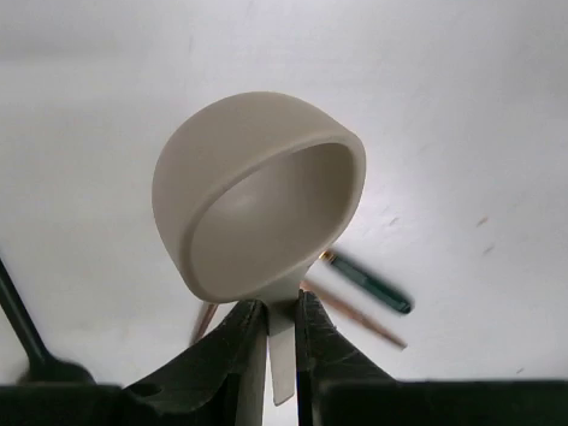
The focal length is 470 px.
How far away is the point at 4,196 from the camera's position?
0.792 ft

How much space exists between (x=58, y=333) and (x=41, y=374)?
1.11 inches

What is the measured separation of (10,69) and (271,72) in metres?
0.122

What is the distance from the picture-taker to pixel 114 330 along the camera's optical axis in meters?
0.287

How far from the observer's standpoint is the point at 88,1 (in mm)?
220

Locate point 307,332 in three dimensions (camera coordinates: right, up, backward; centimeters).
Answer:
(0.5, -2.6, -10.1)

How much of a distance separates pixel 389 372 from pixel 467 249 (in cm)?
11.6

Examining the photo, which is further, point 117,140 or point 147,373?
point 147,373

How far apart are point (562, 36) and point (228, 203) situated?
0.270 metres

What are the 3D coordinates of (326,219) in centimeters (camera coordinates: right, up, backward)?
(1.2, -0.2, -13.2)

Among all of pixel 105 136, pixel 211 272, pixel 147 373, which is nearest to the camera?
pixel 211 272

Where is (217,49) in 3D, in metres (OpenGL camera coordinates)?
(-0.033, 0.081, -0.242)

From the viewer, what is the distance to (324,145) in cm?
11.9

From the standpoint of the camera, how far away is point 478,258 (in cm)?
34.3

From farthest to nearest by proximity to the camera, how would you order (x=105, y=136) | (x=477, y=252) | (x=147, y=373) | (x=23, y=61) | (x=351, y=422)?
1. (x=477, y=252)
2. (x=147, y=373)
3. (x=105, y=136)
4. (x=23, y=61)
5. (x=351, y=422)

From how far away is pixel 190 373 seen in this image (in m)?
0.080

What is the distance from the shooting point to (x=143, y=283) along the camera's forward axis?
280mm

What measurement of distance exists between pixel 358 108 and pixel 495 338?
24.2 cm

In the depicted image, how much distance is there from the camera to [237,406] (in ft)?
0.224

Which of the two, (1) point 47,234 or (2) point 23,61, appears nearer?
(2) point 23,61

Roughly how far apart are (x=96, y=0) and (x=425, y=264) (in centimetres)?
25.3

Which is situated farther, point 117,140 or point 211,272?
point 117,140

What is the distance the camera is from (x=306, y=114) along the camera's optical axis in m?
0.114
